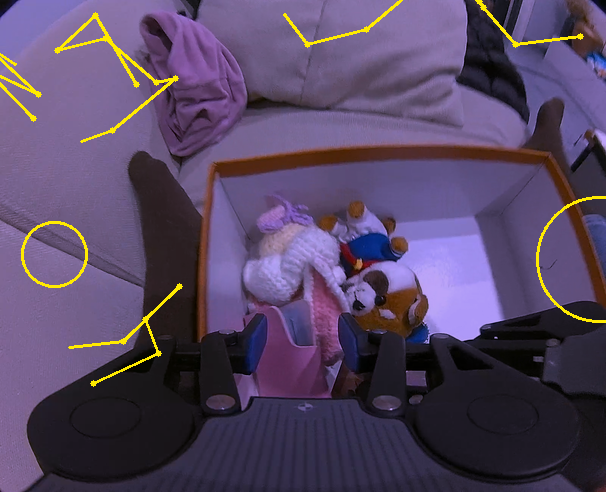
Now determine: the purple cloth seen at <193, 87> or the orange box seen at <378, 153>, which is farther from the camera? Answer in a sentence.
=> My answer is the purple cloth.
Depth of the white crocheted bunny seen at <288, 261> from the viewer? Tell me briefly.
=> Maybe 185 millimetres.
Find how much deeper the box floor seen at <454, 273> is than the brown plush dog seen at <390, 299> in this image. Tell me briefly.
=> About 63 millimetres.
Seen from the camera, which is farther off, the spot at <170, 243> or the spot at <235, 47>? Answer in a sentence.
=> My answer is the spot at <235, 47>.
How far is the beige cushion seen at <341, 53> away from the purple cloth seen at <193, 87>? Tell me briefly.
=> 186 millimetres or so.
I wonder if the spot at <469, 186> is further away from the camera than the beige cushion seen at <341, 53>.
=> no
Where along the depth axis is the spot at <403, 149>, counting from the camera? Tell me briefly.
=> 178 millimetres.
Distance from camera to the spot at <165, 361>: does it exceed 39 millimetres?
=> yes
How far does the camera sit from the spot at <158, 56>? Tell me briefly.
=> About 273 millimetres from the camera.
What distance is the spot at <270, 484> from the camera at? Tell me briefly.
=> Looks like 37 millimetres.
